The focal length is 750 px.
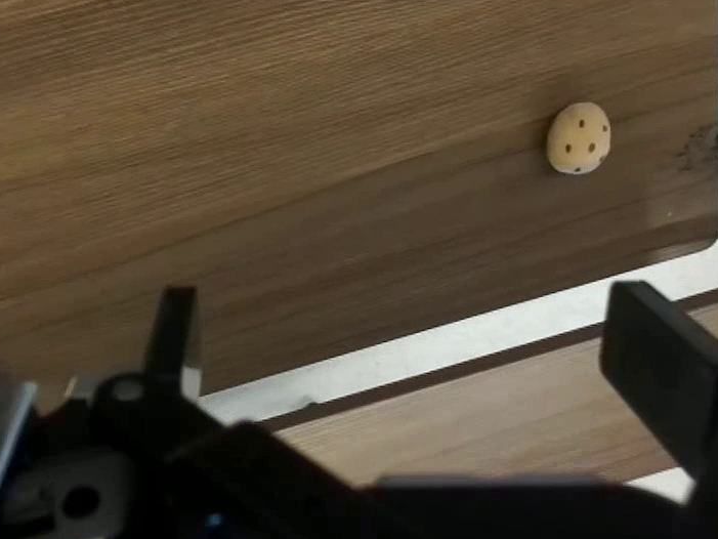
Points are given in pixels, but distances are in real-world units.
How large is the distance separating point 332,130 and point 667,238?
0.307 meters

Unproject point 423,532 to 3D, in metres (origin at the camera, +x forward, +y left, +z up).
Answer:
(0.080, -0.006, -0.027)

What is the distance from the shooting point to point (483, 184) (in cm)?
61.2

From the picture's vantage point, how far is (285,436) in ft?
1.688

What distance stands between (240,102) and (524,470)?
340 mm

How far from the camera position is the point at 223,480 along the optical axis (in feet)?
0.285

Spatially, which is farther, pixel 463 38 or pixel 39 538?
pixel 463 38

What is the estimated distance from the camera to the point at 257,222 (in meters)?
0.588

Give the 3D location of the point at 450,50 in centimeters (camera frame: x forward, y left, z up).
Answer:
(55.4, -6.6, 16.1)

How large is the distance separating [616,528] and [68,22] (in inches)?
19.31

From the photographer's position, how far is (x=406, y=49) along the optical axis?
21.51 inches

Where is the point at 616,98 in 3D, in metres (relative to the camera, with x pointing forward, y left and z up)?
(0.598, -0.196, 0.132)

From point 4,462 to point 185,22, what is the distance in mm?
458

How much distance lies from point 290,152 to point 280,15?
102mm

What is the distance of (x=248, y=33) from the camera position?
0.515 metres

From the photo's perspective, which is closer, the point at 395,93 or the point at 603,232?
the point at 395,93

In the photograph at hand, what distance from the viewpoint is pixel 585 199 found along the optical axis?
2.082 feet

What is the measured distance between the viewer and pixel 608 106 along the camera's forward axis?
0.600 metres

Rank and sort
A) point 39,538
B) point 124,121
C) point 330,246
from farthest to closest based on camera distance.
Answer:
point 330,246, point 124,121, point 39,538

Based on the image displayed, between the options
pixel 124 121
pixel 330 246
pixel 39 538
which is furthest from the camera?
pixel 330 246

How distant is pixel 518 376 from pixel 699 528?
44.4cm

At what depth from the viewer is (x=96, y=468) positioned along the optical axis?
11.0cm
